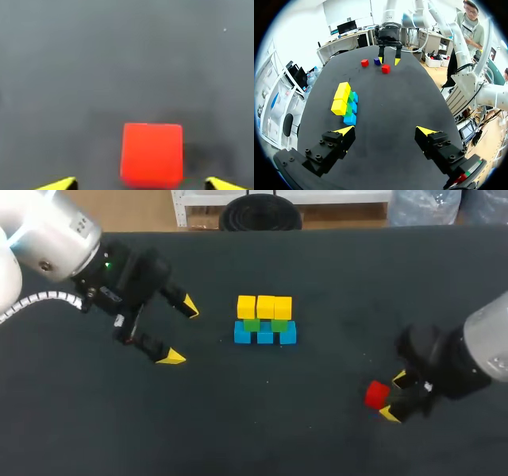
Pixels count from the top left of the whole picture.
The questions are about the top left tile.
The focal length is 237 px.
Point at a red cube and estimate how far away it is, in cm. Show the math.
Pixel: (151, 153)
Opposite edges: (121, 155), (183, 157)
Size in the image = √((183 - 121)² + (157 - 155)²) = 62 px
Real size ≈ 3.0 cm
Depth = focal length · real size / size in the image = 237 · 3.0 / 62 = 11.5 cm
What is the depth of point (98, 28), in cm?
19.4
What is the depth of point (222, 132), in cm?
14.9
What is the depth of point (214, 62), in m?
0.175
